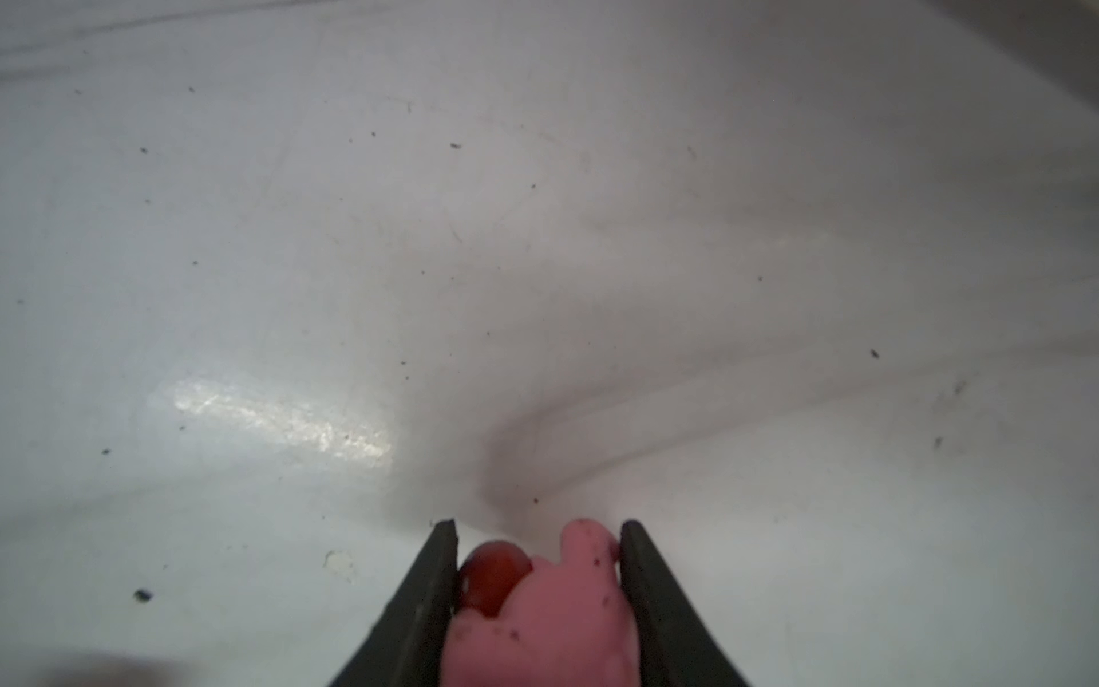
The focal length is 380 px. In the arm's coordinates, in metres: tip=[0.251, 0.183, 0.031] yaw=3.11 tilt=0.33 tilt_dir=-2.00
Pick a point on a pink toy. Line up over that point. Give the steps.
Pink toy: at (547, 613)
Where the gripper would land: (531, 544)
Offset right in the image ~ 0.001 m
Offset up in the image ~ 0.001 m
Image right, in the arm's axes = (cos(yaw), sin(yaw)) = (cos(3.11), sin(3.11)) = (-1.000, 0.032)
Image up, in the arm's axes = (-sin(yaw), cos(yaw)) = (-0.032, -1.000)
Move = offset right * image right + offset up * image up = 0.001 * (-1.000, 0.032) + 0.001 * (-0.032, -1.000) = (-0.001, -0.001) m
New position = tip + move = (0.251, 0.183) + (-0.001, -0.001) = (0.250, 0.182) m
Distance to move = sqrt((-0.001)**2 + (-0.001)**2) = 0.001 m
Already lined up (within 0.02 m)? 0.001 < 0.02, so yes
